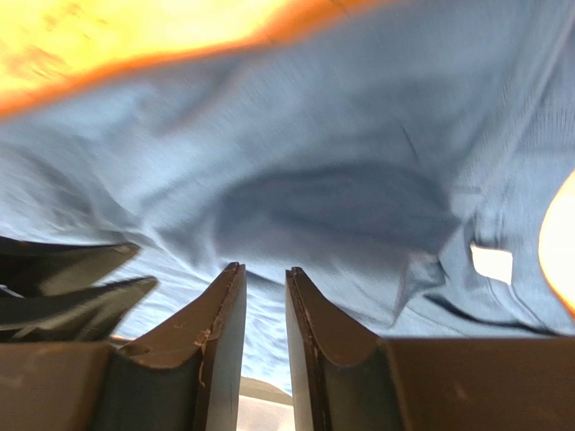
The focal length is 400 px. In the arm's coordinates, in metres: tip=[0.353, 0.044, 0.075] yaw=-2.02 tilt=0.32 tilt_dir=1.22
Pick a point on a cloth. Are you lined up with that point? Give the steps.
Cloth: at (321, 148)
Where the gripper would land: (303, 161)
Error right in the image ≈ 0.007 m
Error up in the image ≈ 0.009 m
Image right, in the arm's axes = (cos(yaw), sin(yaw)) = (cos(-2.02), sin(-2.02)) = (-0.434, -0.901)
Image up, in the arm's axes = (-sin(yaw), cos(yaw)) = (0.901, -0.434)
Move = error right * image right + error up * image up = 0.007 * (-0.434, -0.901) + 0.009 * (0.901, -0.434) = (0.005, -0.010) m
Target = tip + move = (0.353, 0.044) + (0.005, -0.010) = (0.358, 0.034) m
Distance to move = sqrt(0.005^2 + (-0.010)^2) = 0.011 m
Lined up (within 0.02 m)? 0.011 < 0.02, so yes
